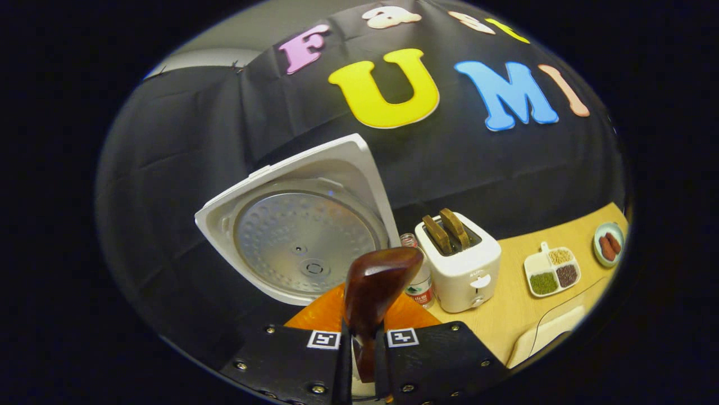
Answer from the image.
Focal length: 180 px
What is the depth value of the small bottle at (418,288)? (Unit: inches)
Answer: 10.7
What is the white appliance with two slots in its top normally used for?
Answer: It is used for toasting slices of bread.
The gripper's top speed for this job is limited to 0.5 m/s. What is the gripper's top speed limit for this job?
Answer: The gripper's top speed is limited to 0.5 m/s.
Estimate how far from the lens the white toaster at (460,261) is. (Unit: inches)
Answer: 8.9
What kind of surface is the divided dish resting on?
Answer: A light wood tabletop.
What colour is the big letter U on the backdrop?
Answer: Yellow.
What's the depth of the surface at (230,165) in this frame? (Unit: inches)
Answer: 23.5
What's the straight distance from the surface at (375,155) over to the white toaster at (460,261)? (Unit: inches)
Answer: 16.2
